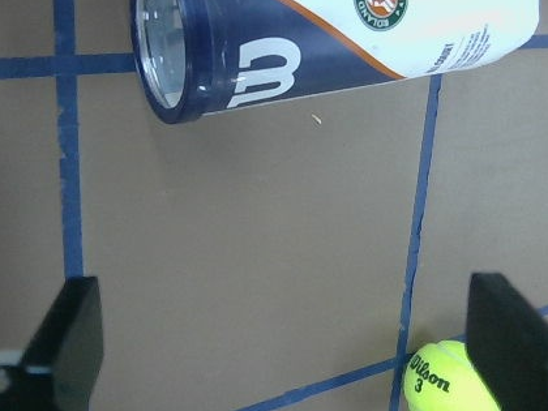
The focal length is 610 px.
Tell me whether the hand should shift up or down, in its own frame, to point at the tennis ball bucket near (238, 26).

up

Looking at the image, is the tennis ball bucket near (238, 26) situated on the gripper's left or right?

left

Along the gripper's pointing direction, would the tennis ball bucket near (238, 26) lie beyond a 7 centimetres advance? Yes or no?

yes

